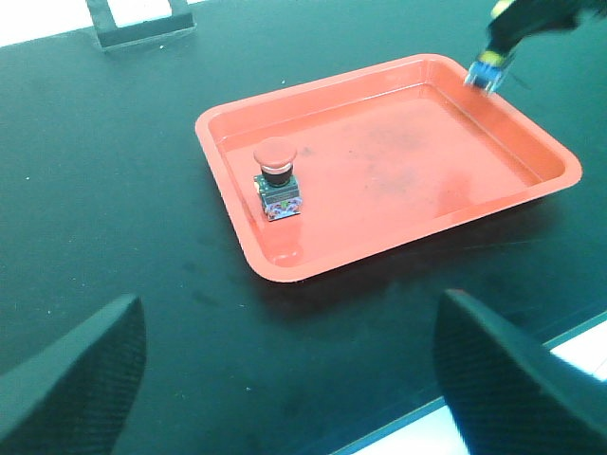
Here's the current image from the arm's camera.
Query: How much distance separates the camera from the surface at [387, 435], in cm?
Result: About 32.4 centimeters.
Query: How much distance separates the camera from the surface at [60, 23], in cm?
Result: About 76.1 centimeters.
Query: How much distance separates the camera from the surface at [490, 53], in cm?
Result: About 45.7 centimeters.
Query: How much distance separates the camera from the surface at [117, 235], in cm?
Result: About 46.0 centimeters.
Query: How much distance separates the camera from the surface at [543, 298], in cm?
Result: About 39.0 centimeters.
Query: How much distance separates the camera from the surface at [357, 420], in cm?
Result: About 33.1 centimeters.
